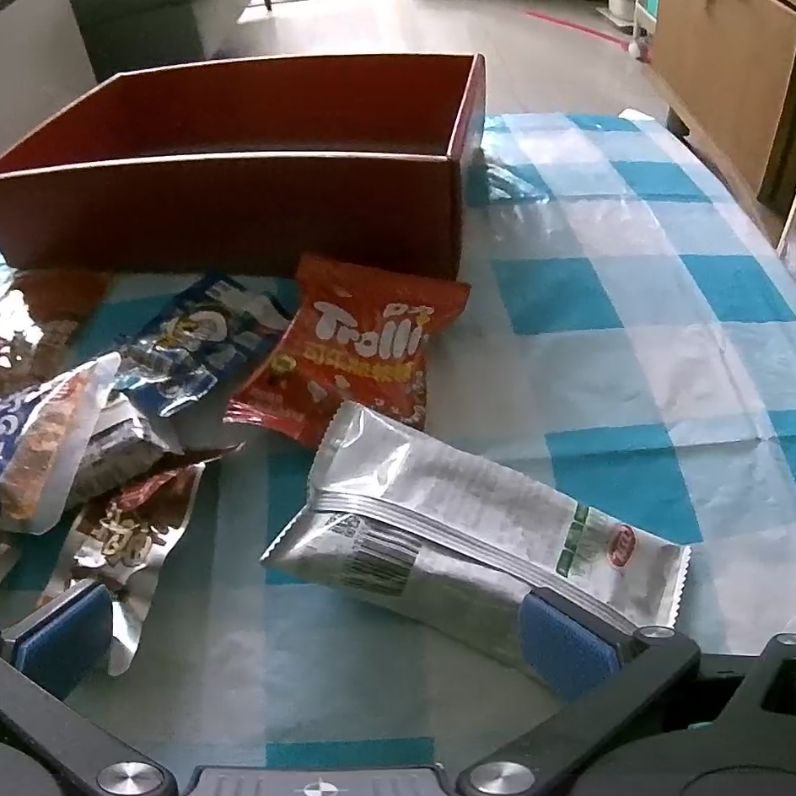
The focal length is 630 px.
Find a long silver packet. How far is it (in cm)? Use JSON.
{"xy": [436, 533], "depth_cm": 19.5}
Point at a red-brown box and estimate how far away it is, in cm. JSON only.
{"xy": [225, 164], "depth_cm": 27.0}
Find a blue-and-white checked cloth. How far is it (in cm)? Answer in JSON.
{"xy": [637, 354], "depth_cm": 25.9}
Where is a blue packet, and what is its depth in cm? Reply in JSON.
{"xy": [216, 327], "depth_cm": 27.5}
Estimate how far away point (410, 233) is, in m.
0.27
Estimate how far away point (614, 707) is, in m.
0.07
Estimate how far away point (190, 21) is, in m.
0.85
